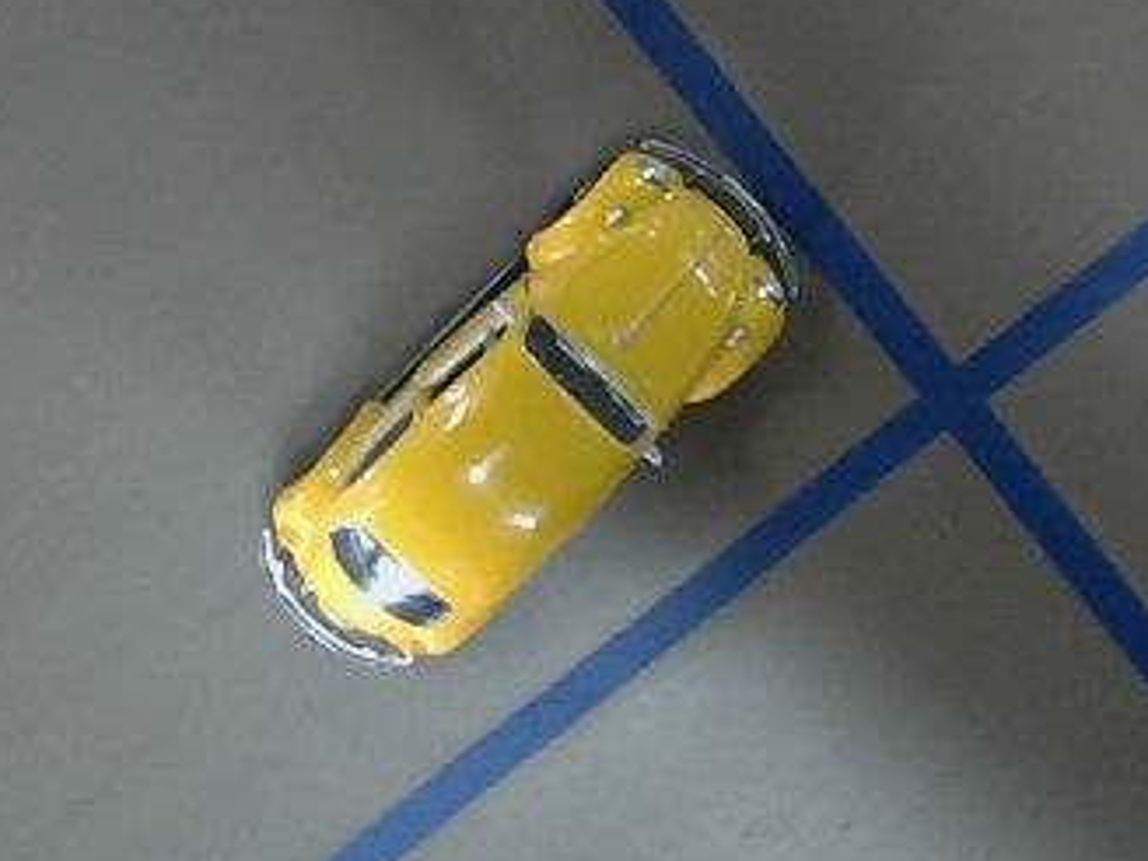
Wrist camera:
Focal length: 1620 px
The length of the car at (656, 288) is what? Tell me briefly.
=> Physically, the car at (656, 288) is about 0.133 m in length.
